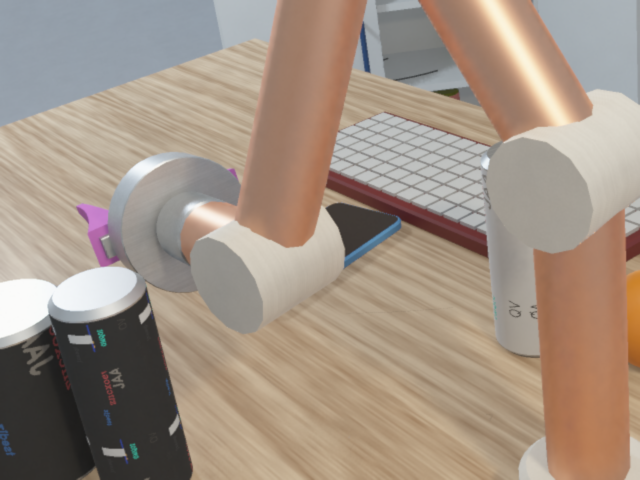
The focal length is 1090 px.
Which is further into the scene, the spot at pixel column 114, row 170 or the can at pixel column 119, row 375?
The spot at pixel column 114, row 170.
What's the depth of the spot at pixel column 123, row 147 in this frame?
About 113.0 cm.
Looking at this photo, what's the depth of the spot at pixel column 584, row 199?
About 43.7 cm.
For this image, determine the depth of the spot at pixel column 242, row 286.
About 51.8 cm.
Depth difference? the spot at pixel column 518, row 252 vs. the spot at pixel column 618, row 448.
About 13.4 cm.
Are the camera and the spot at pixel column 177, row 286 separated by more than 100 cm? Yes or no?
No.
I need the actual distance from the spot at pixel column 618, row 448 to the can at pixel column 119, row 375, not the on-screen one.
About 25.5 cm.
